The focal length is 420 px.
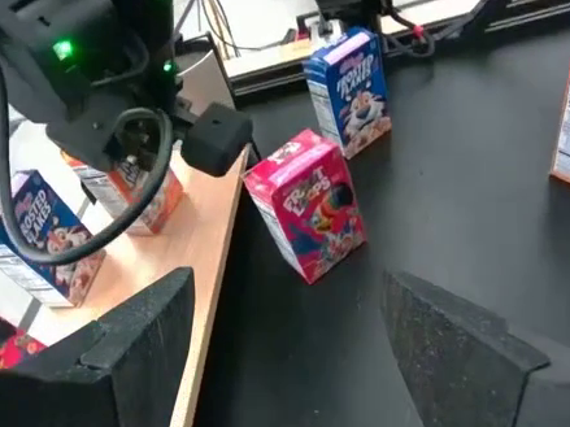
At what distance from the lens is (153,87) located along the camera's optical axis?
0.302 m

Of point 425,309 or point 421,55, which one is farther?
point 421,55

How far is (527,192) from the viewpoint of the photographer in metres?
0.402

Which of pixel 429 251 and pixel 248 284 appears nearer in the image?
pixel 429 251

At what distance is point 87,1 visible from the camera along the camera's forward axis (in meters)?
0.215

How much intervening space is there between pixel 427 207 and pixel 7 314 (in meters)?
1.961

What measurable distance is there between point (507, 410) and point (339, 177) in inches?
11.53

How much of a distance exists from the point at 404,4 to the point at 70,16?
2.797m

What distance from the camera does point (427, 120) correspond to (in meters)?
0.512

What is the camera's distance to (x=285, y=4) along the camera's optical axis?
3.135 m

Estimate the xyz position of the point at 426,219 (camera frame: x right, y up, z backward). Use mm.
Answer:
(133, -6, -413)

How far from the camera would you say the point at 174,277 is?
96 mm

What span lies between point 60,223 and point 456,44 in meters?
0.547

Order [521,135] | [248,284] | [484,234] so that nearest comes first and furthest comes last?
[484,234], [248,284], [521,135]

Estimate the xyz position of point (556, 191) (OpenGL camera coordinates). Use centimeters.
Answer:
(24.1, 2.0, -39.5)

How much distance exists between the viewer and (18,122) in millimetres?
3247

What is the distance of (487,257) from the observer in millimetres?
368
